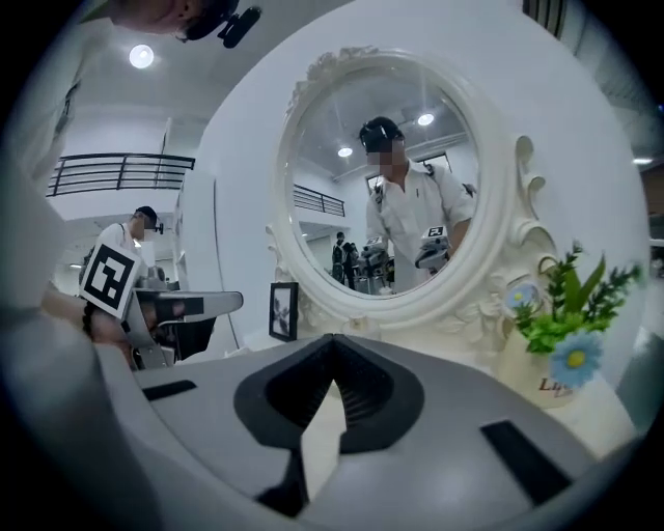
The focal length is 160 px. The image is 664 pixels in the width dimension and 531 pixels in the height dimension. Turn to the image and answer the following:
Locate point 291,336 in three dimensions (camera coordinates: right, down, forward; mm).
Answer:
(-107, 188, 360)

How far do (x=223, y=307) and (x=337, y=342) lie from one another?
0.152m

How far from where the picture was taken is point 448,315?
212 millimetres

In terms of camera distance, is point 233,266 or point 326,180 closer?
point 326,180

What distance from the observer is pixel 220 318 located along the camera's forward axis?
1031mm

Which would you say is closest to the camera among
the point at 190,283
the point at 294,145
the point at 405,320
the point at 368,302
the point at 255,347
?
the point at 405,320

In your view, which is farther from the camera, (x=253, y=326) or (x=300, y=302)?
(x=253, y=326)

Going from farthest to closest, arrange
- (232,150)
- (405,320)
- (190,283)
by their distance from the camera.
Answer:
(190,283), (232,150), (405,320)

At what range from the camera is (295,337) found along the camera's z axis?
358 millimetres

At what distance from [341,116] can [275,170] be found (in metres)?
0.243

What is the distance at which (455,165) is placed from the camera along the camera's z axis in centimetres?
20.2

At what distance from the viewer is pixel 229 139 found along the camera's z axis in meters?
0.816

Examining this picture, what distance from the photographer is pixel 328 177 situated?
36.7 centimetres

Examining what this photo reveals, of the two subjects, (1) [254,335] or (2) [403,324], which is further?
(1) [254,335]

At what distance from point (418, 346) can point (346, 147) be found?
0.456 m

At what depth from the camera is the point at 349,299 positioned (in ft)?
1.074

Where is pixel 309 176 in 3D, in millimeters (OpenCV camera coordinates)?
(-67, -233, 400)

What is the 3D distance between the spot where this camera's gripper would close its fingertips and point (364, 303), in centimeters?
21.4

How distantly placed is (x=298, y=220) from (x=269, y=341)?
1.155ft

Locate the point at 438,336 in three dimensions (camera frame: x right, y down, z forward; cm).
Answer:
(18.0, 13.1, 22.6)

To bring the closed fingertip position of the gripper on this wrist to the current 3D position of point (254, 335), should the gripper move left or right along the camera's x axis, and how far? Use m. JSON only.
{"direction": "left", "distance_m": 0.240}

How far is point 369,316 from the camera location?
281 mm

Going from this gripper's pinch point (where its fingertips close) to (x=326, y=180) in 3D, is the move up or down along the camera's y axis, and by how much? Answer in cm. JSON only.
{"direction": "up", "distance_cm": 25.6}

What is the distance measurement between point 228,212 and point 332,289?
2.946 ft

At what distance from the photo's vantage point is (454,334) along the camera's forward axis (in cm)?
20.9

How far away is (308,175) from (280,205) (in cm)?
12.0

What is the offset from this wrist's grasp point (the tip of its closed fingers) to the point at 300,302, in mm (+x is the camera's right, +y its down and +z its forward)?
(-85, 59, 306)
